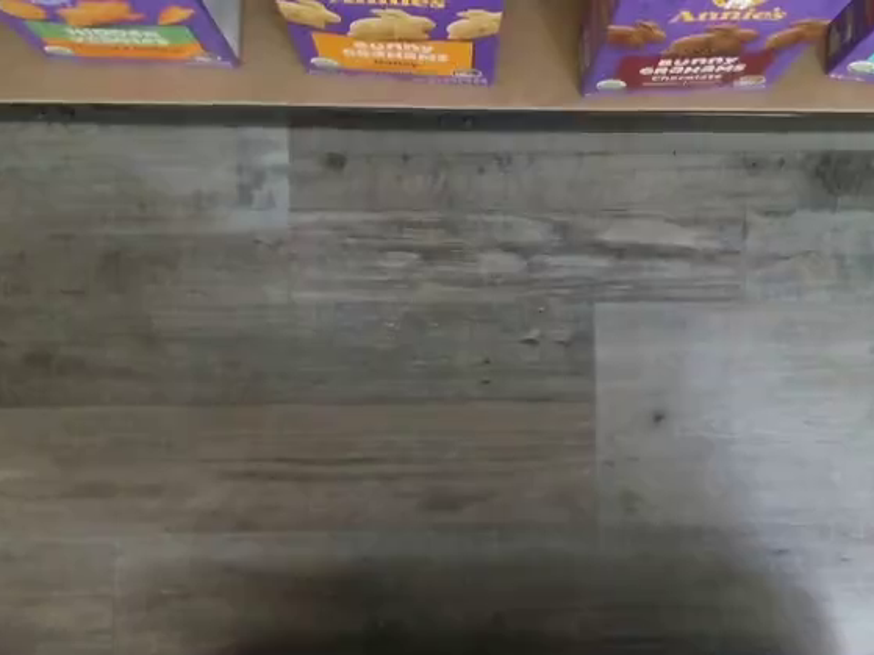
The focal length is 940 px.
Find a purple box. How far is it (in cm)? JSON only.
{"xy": [429, 39], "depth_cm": 61.3}
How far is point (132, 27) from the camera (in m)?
0.62
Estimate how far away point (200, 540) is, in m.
0.76
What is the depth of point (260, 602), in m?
0.76
